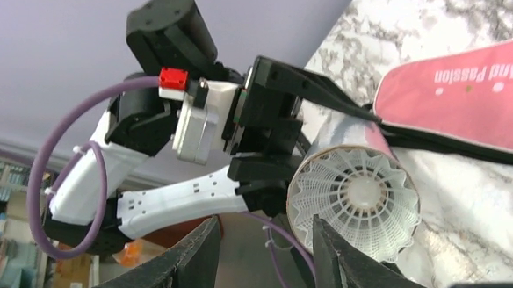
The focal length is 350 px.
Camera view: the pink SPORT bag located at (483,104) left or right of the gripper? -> right
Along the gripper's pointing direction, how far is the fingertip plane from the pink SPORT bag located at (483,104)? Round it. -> 25 cm
